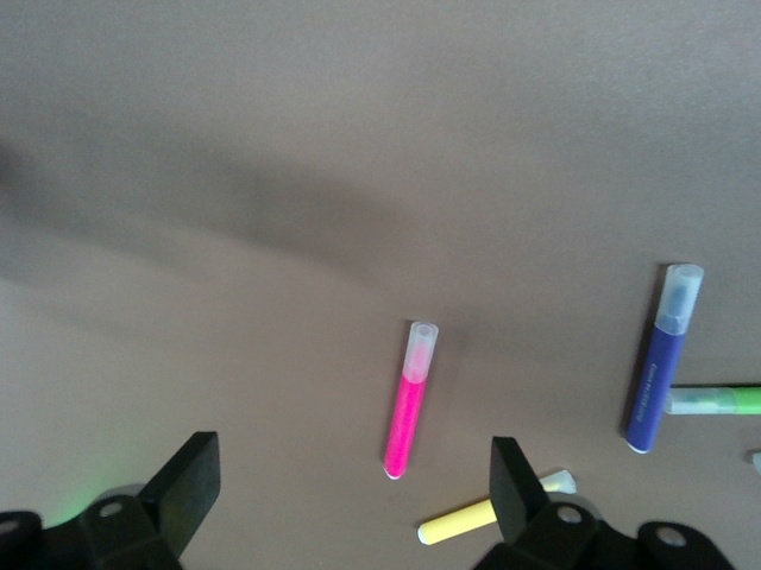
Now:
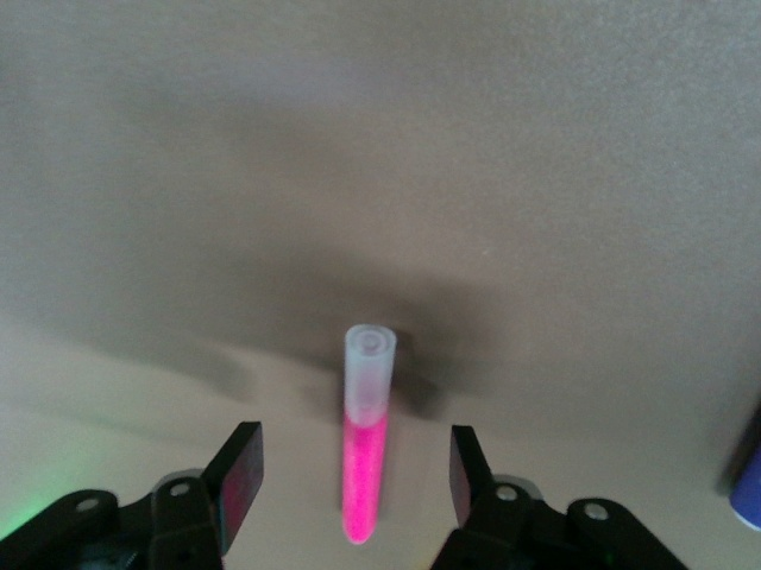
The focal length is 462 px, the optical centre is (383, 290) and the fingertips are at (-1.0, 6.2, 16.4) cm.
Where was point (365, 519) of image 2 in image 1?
[403, 457]
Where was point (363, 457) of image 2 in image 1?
[409, 406]
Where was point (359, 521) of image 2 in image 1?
[398, 459]
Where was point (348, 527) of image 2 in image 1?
[389, 465]
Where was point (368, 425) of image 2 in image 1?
[417, 382]
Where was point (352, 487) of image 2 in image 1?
[398, 430]
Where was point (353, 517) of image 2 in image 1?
[395, 455]
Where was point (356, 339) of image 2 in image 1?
[416, 328]
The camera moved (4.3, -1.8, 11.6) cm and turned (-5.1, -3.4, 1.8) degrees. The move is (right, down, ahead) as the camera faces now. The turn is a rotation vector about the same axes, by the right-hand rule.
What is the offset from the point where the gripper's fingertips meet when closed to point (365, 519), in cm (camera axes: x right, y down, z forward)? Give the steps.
Same point in image 1: (403, 457)
Lens distortion: small
Corrected for the turn = (403, 457) rotated by (5.1, 3.4, -1.8) degrees = (434, 411)
Disparity in y = 411 - 519 = -108 px
Pixels from centre = 411 - 290 = 121 px
Depth = (focal length * move down - pixels from centre * move ahead) / disparity = (462 * (-1.8) - 121 * 11.6) / (-108) = (-831.6 - 1403.6) / (-108) = -2235.2 / (-108) = 20.7 cm
Right of the camera = (x - centre x) * depth / focal length = (365 - 383) * 20.7 / 462 = -0.8 cm
Down from the camera = (y - centre y) * depth / focal length = (519 - 290) * 20.7 / 462 = 10.3 cm
Offset = (right, down, depth) - fingertips = (-0.8, 10.3, 20.7) - (-1.0, 6.2, 16.4) = (0.2, 4.1, 4.3) cm
Between the fingers? no
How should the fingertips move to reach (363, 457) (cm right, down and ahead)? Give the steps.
Same point in image 1: (409, 406)
Lens distortion: small
Corrected for the turn = (409, 406) rotated by (5.1, 3.4, -1.8) degrees = (439, 362)
Disparity in y = 362 - 457 = -95 px
Pixels from centre = 362 - 290 = 72 px
Depth = (focal length * move down - pixels from centre * move ahead) / disparity = (462 * (-1.8) - 72 * 11.6) / (-95) = (-831.6 - 835.2) / (-95) = -1666.8 / (-95) = 17.5 cm
Right of the camera = (x - centre x) * depth / focal length = (363 - 383) * 17.5 / 462 = -0.8 cm
Down from the camera = (y - centre y) * depth / focal length = (457 - 290) * 17.5 / 462 = 6.3 cm
Offset = (right, down, depth) - fingertips = (-0.8, 6.3, 17.5) - (-1.0, 6.2, 16.4) = (0.2, 0.1, 1.1) cm
Between the fingers? maybe
